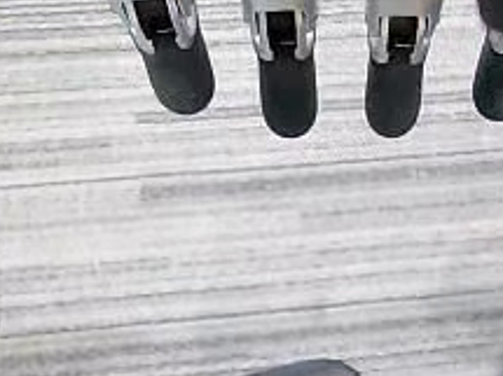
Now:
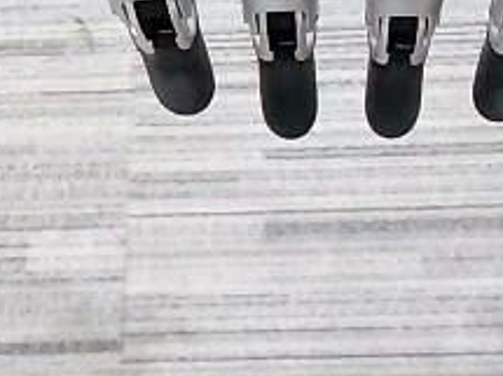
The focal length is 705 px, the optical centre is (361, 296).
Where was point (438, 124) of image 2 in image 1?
hidden
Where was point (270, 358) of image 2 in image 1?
[153, 322]
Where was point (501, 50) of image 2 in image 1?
on the gripper
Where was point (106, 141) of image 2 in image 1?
out of view
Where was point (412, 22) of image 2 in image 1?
on the gripper
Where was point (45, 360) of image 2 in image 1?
out of view
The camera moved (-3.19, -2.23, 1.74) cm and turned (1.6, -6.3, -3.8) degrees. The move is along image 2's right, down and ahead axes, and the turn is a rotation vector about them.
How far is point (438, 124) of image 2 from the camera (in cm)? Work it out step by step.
Same point in image 1: hidden, so can't triangulate
Estimated depth ~ 61.2 cm
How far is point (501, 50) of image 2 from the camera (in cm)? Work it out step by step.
Same point in image 1: it moves with the camera, so can't triangulate
Estimated depth ~ 16.3 cm
